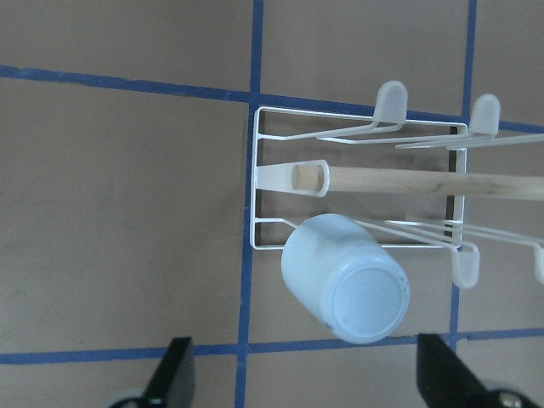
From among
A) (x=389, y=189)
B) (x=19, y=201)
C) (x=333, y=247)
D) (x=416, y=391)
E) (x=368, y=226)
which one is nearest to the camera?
(x=389, y=189)

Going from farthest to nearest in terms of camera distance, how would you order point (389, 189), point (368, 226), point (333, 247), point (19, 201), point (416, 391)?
point (416, 391), point (368, 226), point (19, 201), point (333, 247), point (389, 189)

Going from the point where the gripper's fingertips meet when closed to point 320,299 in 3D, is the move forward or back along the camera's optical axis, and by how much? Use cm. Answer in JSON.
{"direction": "forward", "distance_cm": 8.0}

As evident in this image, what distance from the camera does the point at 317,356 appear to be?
401mm

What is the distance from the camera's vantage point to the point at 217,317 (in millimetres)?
374

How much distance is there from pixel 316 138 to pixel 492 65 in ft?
0.733

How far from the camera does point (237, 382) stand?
382mm

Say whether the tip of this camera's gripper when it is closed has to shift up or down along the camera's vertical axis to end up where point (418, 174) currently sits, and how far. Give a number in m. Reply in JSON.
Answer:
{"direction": "up", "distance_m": 0.074}

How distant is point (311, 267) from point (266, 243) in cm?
12.5

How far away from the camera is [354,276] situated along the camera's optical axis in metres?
0.234

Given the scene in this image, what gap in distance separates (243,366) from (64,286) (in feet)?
0.589

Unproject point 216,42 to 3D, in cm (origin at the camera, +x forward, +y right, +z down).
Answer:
(36.1, -5.2, -14.7)

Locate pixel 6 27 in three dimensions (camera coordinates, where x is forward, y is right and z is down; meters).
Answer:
(0.319, -0.218, -0.144)

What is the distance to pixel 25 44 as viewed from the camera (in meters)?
0.323

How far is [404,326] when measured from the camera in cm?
42.5

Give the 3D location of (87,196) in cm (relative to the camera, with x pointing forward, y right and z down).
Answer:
(34.1, -16.0, -0.6)

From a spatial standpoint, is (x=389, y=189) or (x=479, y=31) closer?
(x=389, y=189)

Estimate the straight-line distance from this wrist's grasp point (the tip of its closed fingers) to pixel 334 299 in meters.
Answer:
0.077

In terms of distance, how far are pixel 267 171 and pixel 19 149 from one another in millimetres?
207

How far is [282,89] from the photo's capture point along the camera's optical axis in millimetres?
378

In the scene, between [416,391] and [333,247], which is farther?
[416,391]

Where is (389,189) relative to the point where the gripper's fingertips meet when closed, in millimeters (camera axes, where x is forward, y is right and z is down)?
(59, 52, -66)

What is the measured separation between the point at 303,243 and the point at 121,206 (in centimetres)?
17.0

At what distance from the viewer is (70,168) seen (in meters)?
0.337

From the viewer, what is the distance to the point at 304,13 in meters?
0.380

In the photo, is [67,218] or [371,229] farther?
[371,229]

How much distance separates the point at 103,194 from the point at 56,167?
0.043 m
